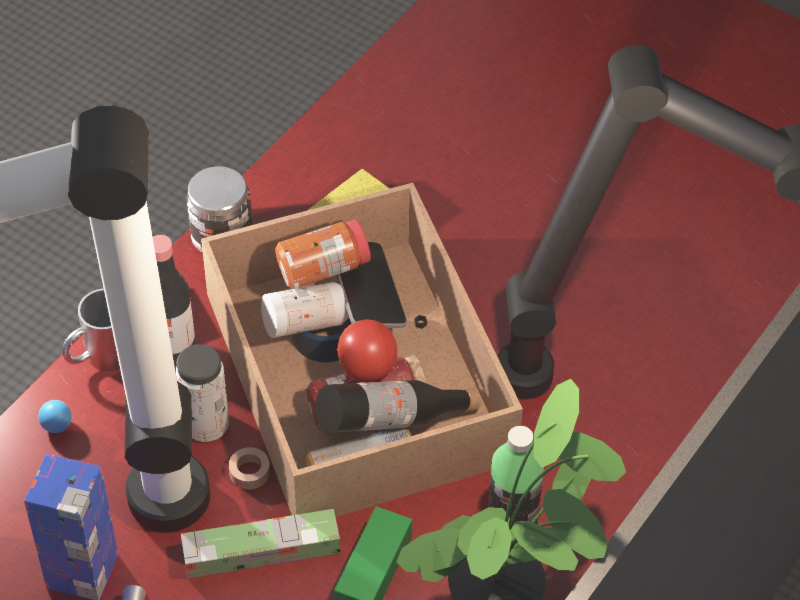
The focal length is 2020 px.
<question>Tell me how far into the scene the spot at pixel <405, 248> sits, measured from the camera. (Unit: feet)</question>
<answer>9.3 feet</answer>
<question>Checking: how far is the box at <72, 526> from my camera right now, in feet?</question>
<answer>7.7 feet</answer>
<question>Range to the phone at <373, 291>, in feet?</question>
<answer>8.8 feet</answer>
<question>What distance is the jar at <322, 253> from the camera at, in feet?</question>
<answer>8.7 feet</answer>
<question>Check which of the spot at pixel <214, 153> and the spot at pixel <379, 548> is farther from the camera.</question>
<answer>the spot at pixel <214, 153></answer>
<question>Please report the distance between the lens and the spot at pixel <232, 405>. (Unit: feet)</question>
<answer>8.8 feet</answer>
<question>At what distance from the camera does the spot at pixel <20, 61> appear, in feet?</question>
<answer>14.0 feet</answer>
